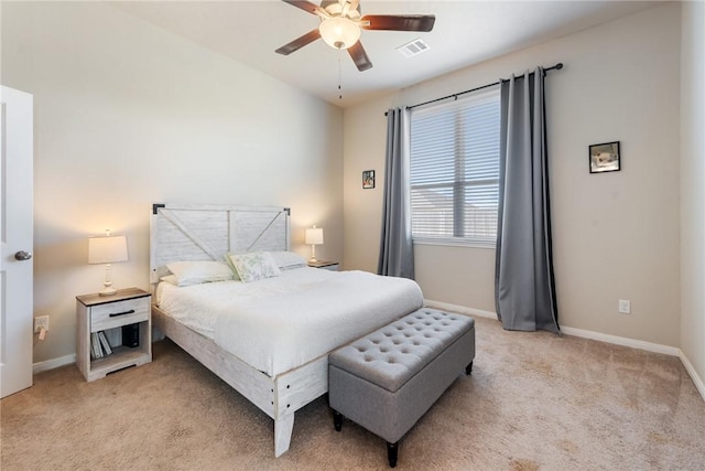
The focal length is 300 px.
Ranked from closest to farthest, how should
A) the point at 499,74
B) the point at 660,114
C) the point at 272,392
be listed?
the point at 272,392, the point at 660,114, the point at 499,74

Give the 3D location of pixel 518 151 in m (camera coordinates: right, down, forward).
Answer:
(1.86, -0.94, 3.39)

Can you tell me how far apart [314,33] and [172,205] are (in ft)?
7.04

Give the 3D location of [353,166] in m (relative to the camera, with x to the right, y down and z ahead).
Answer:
(0.01, -1.17, 5.07)

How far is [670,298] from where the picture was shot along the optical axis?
2.71 metres

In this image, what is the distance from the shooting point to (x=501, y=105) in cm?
351

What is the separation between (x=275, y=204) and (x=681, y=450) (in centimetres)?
409

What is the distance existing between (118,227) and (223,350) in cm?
177

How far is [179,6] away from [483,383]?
406 cm

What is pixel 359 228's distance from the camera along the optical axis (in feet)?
16.4

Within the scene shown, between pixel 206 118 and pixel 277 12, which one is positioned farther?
pixel 206 118

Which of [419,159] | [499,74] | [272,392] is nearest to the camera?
[272,392]

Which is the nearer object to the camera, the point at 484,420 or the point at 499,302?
the point at 484,420

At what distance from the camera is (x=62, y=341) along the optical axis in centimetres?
251

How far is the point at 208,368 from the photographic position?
2250 mm

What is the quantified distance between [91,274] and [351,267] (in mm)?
3378

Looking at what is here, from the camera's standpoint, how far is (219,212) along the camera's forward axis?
3.47 m

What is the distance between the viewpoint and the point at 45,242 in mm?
2418

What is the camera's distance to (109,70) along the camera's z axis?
2.73 meters

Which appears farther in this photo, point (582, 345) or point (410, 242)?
point (410, 242)

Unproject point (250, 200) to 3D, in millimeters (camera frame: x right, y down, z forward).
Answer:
(-1298, -449, 3846)

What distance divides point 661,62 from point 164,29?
15.4ft

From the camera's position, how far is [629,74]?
9.33ft
